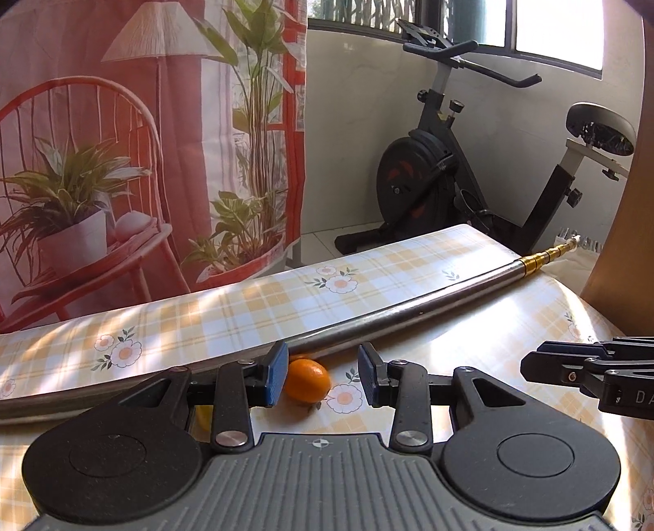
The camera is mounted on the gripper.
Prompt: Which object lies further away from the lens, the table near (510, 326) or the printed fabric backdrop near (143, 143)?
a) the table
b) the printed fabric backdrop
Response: b

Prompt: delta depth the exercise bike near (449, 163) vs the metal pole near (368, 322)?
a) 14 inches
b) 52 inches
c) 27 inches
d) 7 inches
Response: c

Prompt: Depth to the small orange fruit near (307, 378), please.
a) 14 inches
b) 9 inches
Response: b

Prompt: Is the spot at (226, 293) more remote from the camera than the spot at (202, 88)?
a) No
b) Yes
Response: a

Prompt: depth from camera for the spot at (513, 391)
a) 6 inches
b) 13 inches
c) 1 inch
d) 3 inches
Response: d

